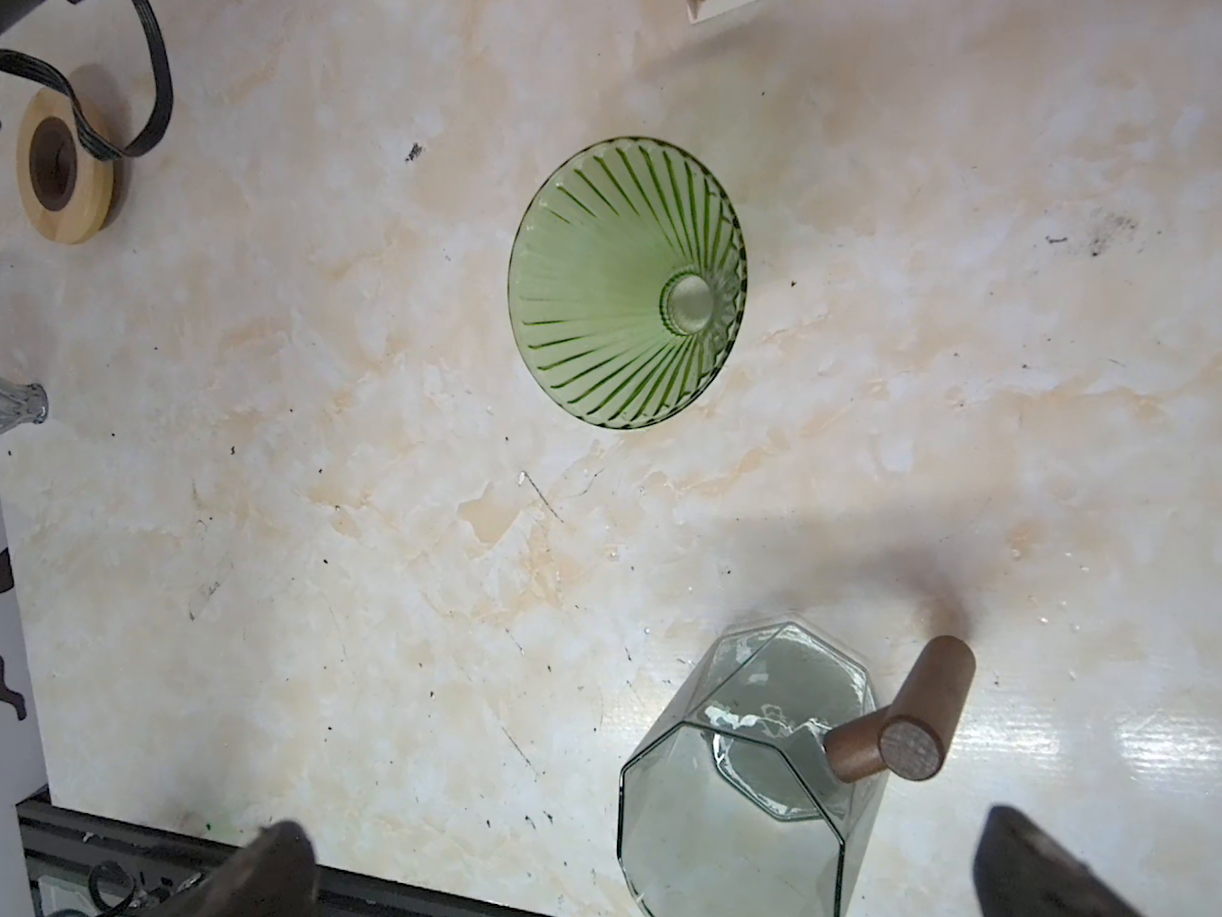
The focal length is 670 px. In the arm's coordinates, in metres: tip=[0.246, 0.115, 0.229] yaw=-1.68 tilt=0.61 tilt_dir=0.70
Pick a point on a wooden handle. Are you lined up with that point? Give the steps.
Wooden handle: pixel (899, 739)
Where the gripper would land if it went straight down: (863, 559)
Gap right in the image ≈ 0.024 m
Gap up in the image ≈ -0.034 m
Image right, in the arm's axes = (cos(yaw), sin(yaw)) = (cos(-1.68), sin(-1.68)) = (-0.109, -0.994)
Image up, in the arm's axes = (-sin(yaw), cos(yaw)) = (0.994, -0.109)
Move = gap right · image right + gap up · image up = 0.024 · (-0.109, -0.994) + (-0.034) · (0.994, -0.109) = (-0.036, -0.020) m
Goal = tip + move = (0.246, 0.115) + (-0.036, -0.020) = (0.210, 0.095) m
Distance to move = √((-0.036)² + (-0.020)²) = 0.041 m
Lined up (within 0.02 m)? 0.041 ≥ 0.02, so no
